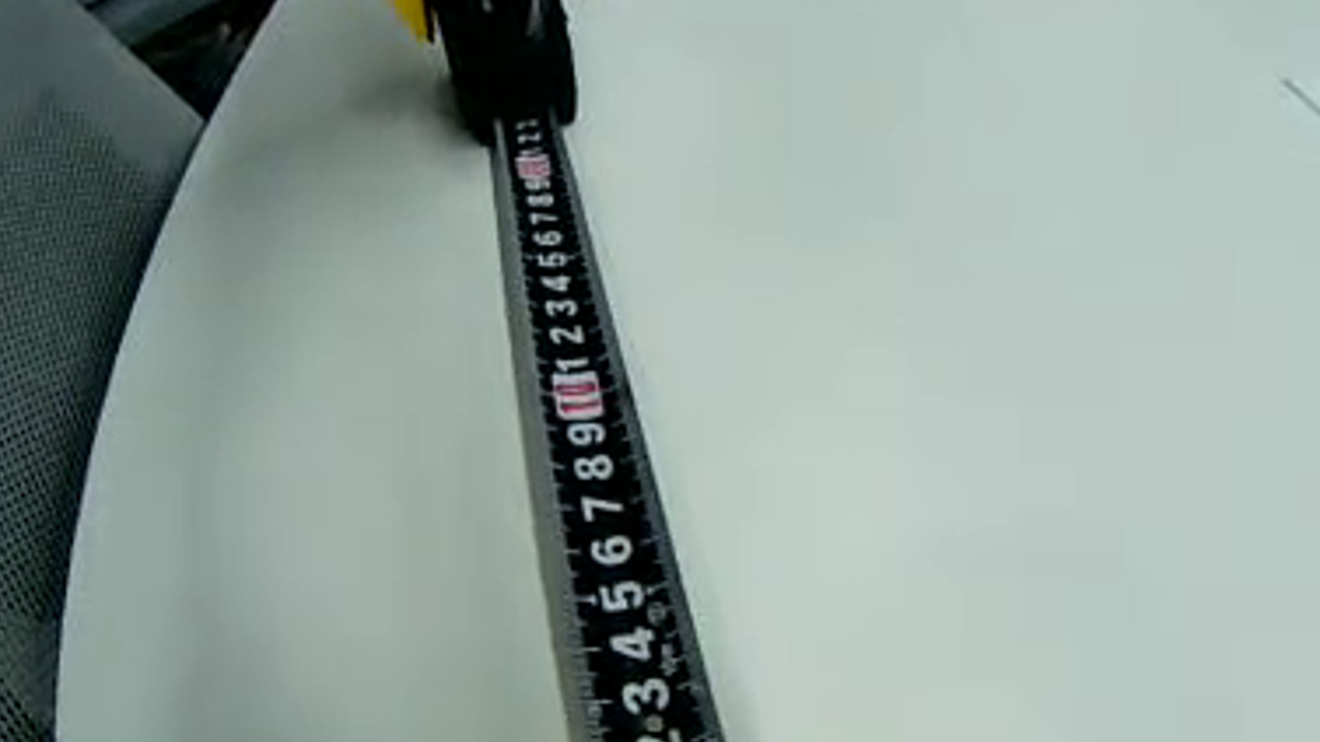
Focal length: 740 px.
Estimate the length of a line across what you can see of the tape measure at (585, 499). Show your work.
True size ≈ 2.5 cm
Edge pixels: (538, 512), (650, 482)
Apparent size = √((650 − 538)² + (512 − 482)²) = 116 px
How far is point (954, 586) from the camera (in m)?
0.146
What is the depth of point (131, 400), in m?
0.197
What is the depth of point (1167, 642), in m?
0.132
